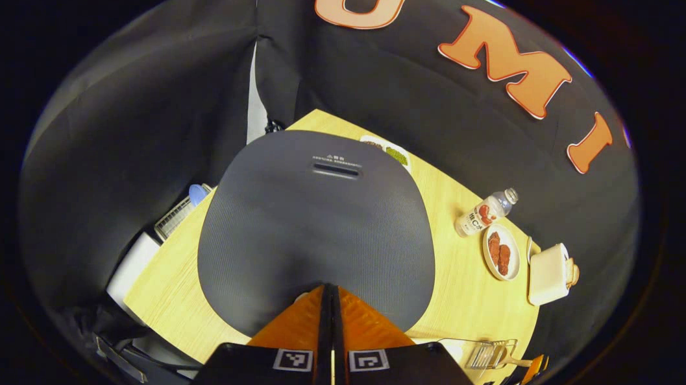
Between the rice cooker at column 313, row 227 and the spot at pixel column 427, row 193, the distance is 46 cm.
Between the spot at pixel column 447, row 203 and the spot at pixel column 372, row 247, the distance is 46 cm.
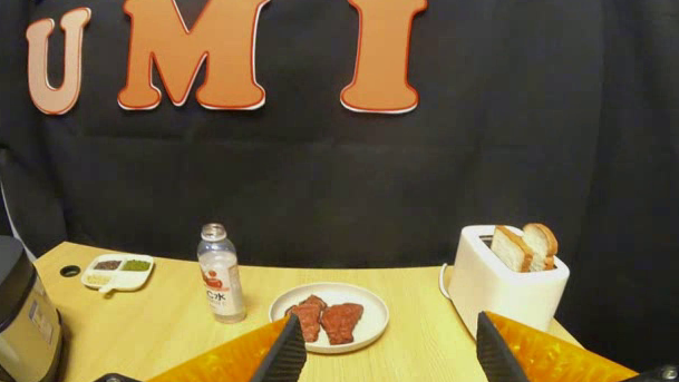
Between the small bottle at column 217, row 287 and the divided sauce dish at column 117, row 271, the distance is 36 cm.
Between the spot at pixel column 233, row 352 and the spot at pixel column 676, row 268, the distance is 85 cm.
